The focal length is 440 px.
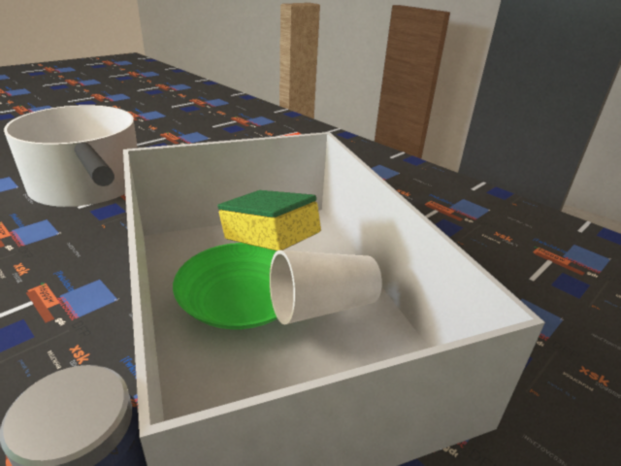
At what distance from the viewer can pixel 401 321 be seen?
0.46 m

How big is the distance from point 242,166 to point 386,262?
0.23 m

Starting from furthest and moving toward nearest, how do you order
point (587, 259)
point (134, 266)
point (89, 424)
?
point (587, 259) → point (134, 266) → point (89, 424)

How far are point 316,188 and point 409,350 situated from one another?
28.3cm

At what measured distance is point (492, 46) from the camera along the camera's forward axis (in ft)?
4.56

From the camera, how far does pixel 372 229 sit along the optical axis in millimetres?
510

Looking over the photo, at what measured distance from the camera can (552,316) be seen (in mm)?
485

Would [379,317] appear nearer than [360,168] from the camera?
Yes

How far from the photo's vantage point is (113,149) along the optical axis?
625 millimetres

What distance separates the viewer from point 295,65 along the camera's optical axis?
160.1cm

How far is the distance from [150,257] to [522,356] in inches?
16.23

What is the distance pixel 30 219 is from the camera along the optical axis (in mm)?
597

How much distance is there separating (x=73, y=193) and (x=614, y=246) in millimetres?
761

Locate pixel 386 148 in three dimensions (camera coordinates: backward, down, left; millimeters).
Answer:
(-884, -170, -153)

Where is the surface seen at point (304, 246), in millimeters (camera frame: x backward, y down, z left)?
(-571, 17, 8)

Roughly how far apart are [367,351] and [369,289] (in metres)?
0.06

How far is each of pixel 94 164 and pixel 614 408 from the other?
1.814ft

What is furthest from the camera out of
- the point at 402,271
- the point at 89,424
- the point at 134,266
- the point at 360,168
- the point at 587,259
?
the point at 587,259

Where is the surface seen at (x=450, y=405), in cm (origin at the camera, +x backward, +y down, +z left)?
(-31.4, 12.3, -10.0)

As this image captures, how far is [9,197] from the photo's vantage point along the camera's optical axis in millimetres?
645

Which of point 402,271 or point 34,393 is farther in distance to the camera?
point 402,271

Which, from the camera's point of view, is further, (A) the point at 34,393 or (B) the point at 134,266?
(B) the point at 134,266

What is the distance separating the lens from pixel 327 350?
1.388ft
